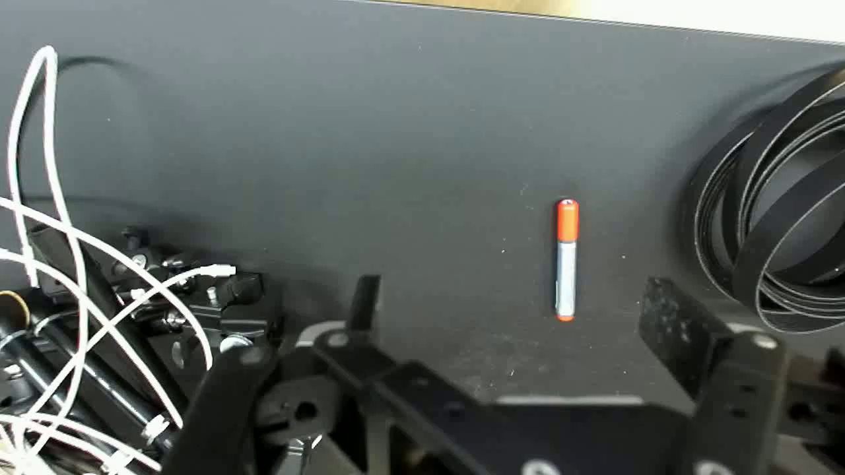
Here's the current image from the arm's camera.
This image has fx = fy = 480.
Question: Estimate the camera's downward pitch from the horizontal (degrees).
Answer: Around 64 degrees.

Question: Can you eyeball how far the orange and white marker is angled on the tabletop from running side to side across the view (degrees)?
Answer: Around 84 degrees.

